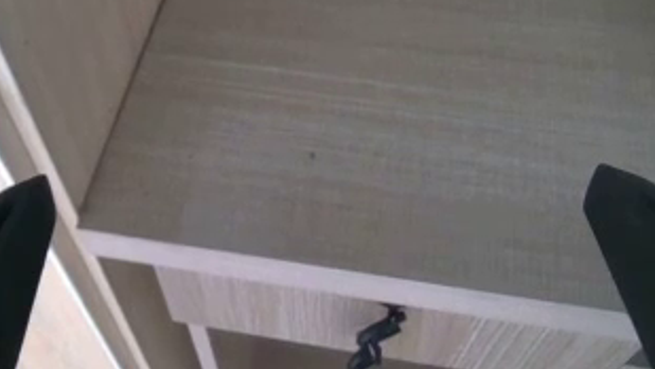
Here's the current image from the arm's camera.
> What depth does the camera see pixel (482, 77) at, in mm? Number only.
417
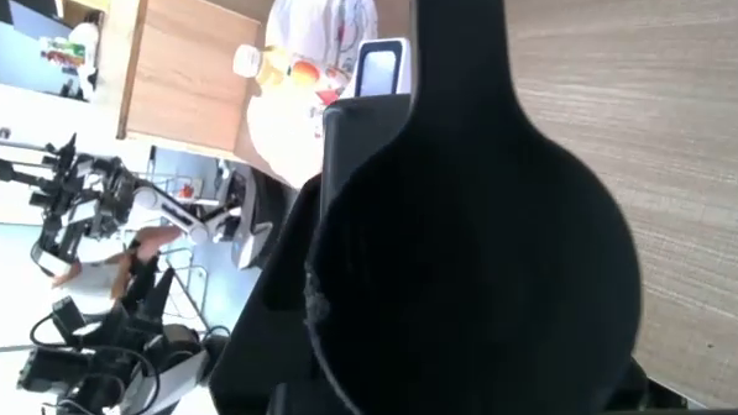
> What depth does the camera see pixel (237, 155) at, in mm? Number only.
989
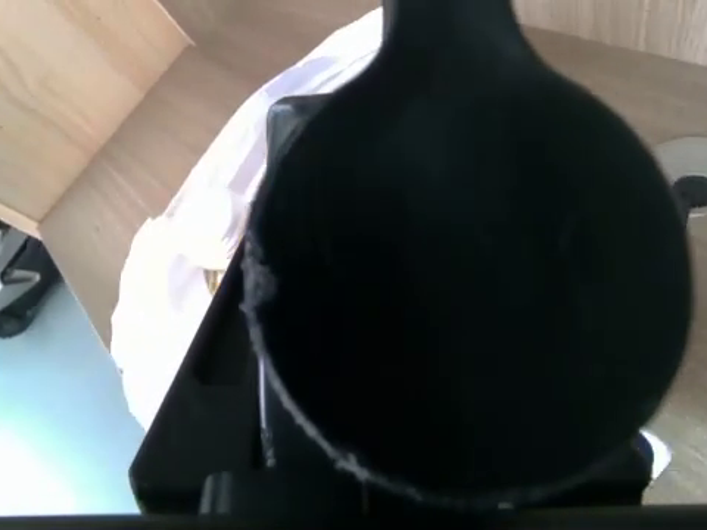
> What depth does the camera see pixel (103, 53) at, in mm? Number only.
576
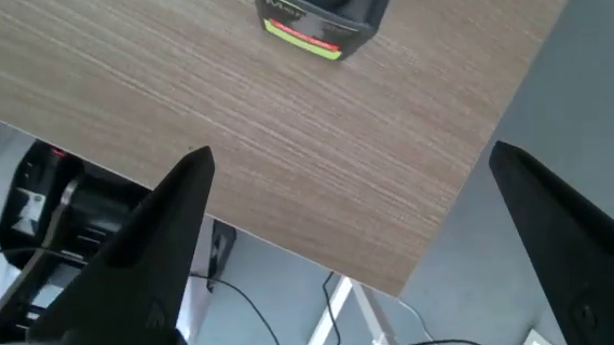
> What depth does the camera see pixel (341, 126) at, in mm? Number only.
279
